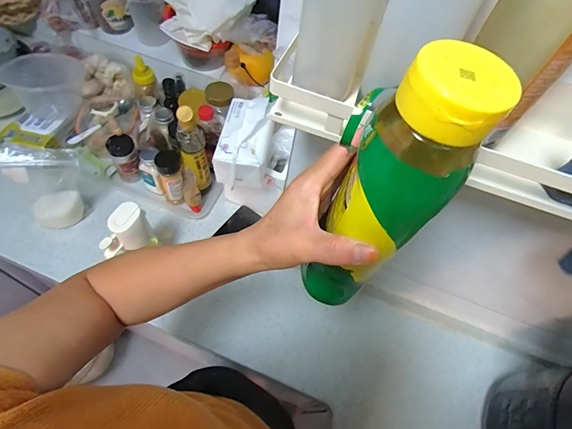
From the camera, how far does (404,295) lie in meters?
0.698

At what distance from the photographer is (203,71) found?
89.3 centimetres

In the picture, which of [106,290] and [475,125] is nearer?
[475,125]

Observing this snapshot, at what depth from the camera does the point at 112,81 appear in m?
0.930

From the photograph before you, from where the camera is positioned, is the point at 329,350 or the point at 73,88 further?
the point at 73,88

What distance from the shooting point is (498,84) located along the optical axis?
0.167 m

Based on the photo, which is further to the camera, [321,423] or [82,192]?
[82,192]

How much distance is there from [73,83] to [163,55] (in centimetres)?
29.3

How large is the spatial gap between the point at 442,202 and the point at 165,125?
2.474 ft

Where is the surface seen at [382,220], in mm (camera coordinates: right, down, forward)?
(63, 4, 224)

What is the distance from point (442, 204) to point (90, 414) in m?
0.281

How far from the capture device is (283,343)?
67.9 cm

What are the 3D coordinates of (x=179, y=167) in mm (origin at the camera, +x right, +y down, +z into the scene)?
(-233, -102, 726)

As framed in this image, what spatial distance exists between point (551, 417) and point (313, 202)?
0.518 metres

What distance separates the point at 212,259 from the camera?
291mm

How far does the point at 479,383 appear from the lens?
26.86 inches

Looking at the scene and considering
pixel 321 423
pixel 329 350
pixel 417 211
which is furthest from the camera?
pixel 329 350

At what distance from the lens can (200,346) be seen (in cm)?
65.7

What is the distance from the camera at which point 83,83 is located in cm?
85.5

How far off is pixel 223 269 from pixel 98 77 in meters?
0.873

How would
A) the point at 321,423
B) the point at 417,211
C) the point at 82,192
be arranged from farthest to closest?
the point at 82,192
the point at 321,423
the point at 417,211

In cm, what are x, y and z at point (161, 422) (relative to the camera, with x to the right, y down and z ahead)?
(-9.9, 16.6, 26.4)

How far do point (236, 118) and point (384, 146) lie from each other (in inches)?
19.72
